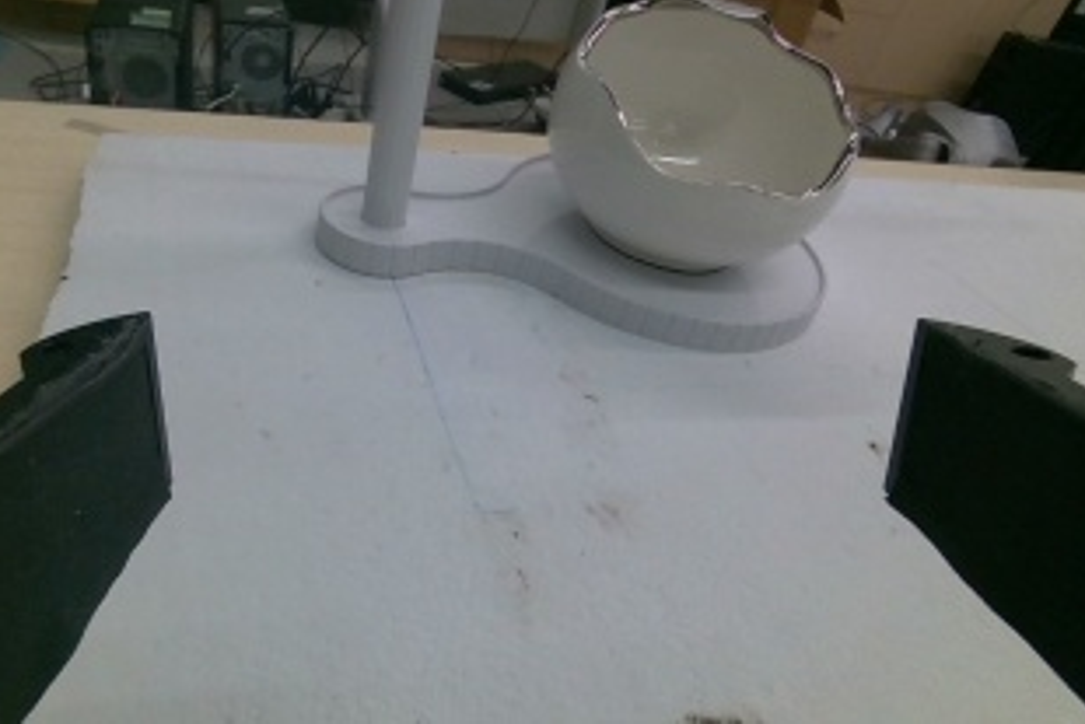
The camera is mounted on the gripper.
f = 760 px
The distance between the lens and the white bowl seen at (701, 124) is 15.8 in.
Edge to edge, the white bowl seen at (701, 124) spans 5.1 in.
